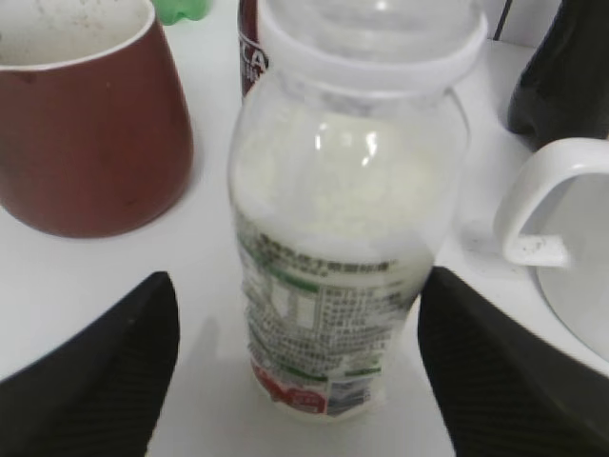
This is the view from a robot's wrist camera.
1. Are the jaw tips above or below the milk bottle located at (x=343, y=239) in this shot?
below
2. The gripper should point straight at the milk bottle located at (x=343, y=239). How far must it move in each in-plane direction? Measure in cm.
right by 0.8, then up by 3.1
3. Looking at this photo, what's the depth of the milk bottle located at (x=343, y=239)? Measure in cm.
9.0
